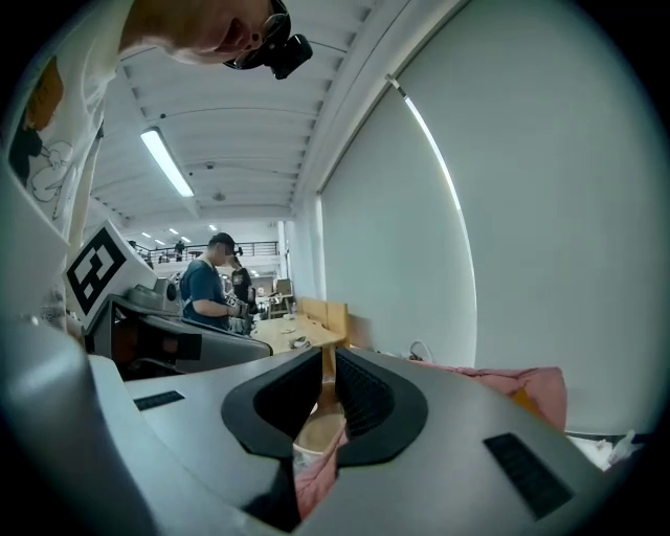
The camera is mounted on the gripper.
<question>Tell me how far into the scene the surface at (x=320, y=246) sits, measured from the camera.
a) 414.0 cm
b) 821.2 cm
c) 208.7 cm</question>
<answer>c)</answer>
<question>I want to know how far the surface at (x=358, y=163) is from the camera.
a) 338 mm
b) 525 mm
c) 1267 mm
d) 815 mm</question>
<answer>c)</answer>
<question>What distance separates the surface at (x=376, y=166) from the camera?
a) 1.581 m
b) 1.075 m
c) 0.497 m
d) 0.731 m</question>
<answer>b)</answer>
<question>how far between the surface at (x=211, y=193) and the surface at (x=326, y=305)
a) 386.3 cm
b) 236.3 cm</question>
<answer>b)</answer>
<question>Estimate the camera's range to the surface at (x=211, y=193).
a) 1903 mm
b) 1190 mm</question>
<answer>a)</answer>
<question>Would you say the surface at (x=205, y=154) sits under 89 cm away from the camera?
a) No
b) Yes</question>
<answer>a)</answer>
